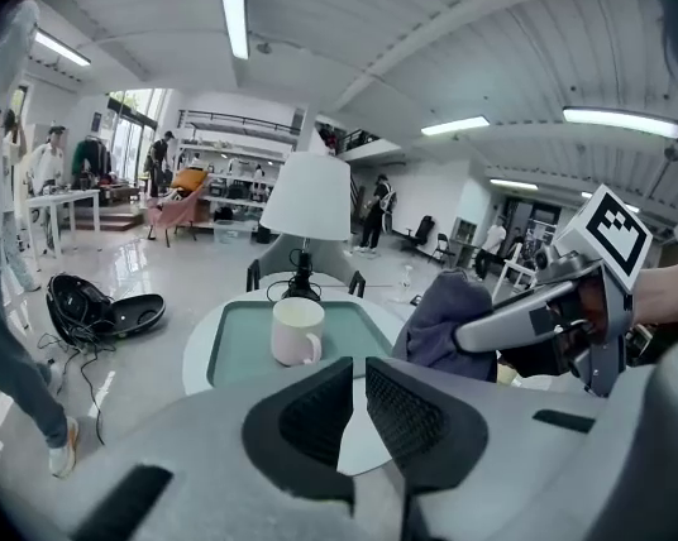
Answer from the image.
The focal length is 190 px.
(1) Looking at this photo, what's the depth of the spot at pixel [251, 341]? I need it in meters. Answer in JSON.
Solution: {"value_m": 0.343}
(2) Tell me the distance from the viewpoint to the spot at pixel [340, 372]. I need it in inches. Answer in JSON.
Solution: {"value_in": 3.7}
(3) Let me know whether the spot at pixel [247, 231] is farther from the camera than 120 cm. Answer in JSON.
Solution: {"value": true}
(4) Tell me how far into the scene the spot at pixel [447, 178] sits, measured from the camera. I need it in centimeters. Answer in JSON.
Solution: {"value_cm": 417.1}
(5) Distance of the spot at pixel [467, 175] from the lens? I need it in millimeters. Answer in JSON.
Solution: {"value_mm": 3747}
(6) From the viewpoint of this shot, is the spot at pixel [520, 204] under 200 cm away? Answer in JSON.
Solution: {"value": false}
